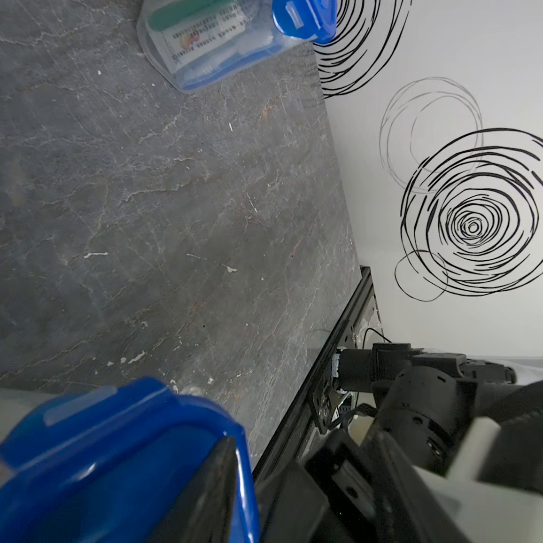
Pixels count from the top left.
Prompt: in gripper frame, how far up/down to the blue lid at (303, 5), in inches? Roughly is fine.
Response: up: 5

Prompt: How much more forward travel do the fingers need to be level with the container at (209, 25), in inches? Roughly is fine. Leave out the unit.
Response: 9

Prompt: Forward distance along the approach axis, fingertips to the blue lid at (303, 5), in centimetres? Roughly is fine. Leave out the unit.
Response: 19

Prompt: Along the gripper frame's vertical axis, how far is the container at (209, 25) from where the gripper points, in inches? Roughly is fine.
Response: up: 5

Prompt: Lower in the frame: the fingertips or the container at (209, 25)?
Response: the fingertips

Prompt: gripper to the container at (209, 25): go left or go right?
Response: left

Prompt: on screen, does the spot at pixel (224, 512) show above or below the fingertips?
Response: below

